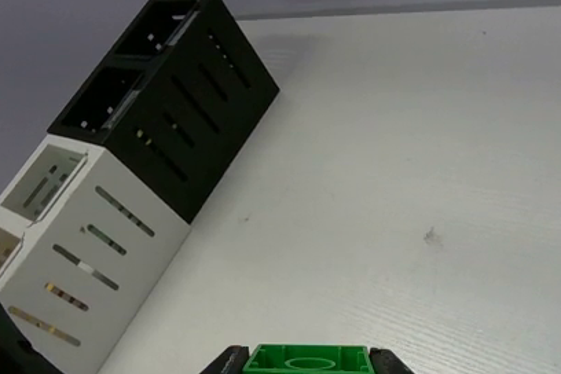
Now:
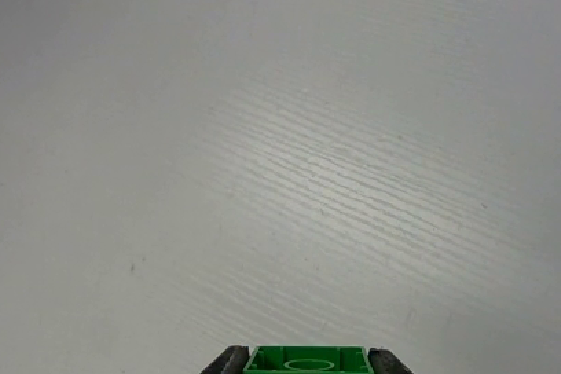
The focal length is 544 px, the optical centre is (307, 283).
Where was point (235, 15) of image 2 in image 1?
[422, 278]
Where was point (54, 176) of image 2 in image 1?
out of view
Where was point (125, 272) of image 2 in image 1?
out of view
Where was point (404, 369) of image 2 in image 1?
on the gripper
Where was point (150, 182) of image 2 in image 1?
out of view
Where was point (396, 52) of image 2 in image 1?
[545, 305]
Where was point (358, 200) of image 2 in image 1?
out of view
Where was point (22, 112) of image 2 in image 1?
[266, 342]
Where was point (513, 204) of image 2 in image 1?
out of view
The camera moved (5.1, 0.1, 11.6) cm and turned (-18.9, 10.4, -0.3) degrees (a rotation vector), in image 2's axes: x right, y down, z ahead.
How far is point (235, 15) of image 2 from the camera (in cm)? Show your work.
Same point in image 1: (422, 278)
Lens distortion: small
With the camera's turn undone = (422, 278) rotated by (18.9, -10.4, 0.3) degrees = (325, 93)
Parallax in x = 325 - 235 = 90 px
Pixels from centre = 325 - 307 = 18 px
Depth = (focal length * move right - pixels from centre * move ahead) / parallax = (544 * 5.1 - 18 * 11.6) / 90 = (2774.4 - 208.8) / 90 = 2565.6 / 90 = 28.5 cm
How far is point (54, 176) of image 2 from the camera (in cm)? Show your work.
Same point in image 1: out of view, so can't triangulate
Depth by eye ~ 29.4 cm
